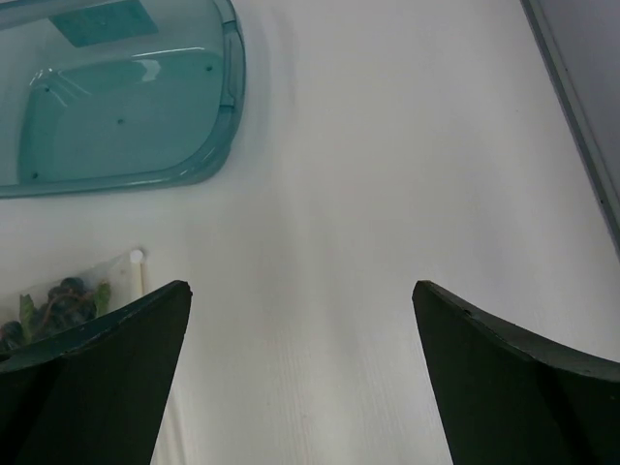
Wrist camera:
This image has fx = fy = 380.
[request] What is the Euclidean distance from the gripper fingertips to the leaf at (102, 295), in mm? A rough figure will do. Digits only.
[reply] 374
